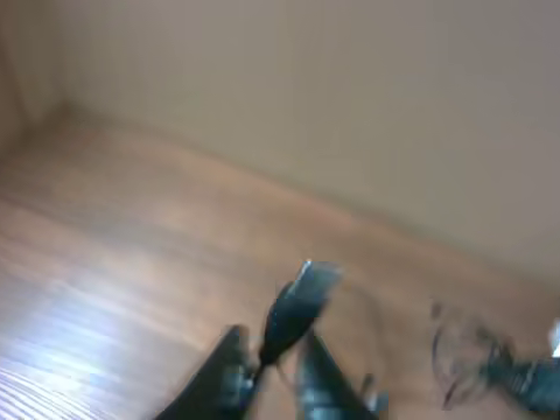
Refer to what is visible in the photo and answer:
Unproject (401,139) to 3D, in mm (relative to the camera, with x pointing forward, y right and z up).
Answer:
(656, 211, 122)

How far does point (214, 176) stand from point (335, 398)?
751 millimetres

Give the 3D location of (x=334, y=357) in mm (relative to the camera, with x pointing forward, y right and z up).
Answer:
(613, 88, -240)

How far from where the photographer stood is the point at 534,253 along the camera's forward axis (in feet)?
2.468

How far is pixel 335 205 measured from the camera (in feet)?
2.669

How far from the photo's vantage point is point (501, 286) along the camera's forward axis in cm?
78.1

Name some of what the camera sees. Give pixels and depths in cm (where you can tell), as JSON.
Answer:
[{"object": "dark cable plug", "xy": [298, 306]}, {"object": "plain wall", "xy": [371, 95], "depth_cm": 61.5}]

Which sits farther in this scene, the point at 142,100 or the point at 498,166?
the point at 142,100

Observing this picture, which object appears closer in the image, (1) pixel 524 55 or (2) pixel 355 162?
(1) pixel 524 55

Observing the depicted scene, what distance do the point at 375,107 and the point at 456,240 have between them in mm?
354

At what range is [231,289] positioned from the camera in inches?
25.39

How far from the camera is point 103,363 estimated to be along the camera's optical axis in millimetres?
533

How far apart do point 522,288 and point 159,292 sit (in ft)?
2.384

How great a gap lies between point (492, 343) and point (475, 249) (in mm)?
191

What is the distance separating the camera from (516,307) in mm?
756

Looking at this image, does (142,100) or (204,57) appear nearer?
(204,57)

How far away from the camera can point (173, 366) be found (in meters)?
0.550

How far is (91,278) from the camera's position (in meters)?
0.602
